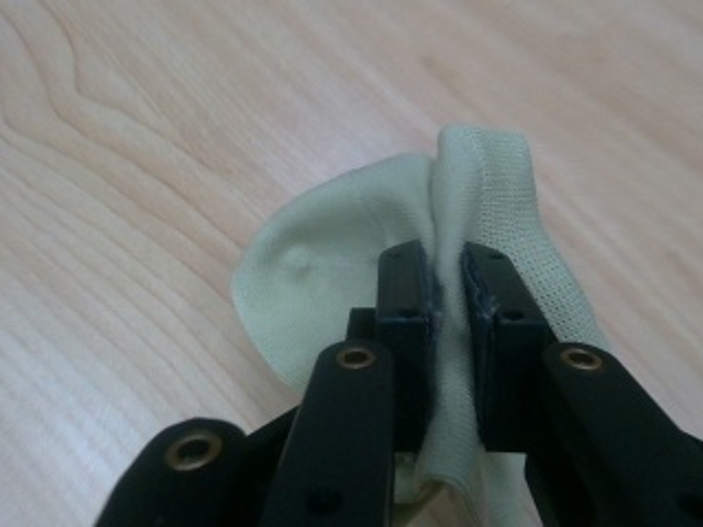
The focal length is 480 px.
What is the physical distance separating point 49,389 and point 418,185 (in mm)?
114

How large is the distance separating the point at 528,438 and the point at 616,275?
3.88 inches

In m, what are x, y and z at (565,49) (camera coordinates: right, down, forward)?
(0.089, -0.089, 0.191)

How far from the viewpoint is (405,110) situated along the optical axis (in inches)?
6.93

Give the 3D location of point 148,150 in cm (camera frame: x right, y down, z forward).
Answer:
(-6.8, -3.8, 16.7)

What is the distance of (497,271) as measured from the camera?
90mm

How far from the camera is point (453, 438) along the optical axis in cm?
8.3

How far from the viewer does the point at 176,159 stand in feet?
0.545

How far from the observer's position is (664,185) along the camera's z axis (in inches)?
6.53

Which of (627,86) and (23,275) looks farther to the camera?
(627,86)

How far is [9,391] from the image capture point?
137 millimetres

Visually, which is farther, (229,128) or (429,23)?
(429,23)

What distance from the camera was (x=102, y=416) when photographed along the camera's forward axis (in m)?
0.134

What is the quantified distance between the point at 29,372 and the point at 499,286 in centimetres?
13.0

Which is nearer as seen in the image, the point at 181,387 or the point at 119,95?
the point at 181,387

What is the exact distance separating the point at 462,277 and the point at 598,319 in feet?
0.245

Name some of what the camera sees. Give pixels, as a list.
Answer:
- pale green sock (346, 253)

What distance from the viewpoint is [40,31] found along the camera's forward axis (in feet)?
0.611
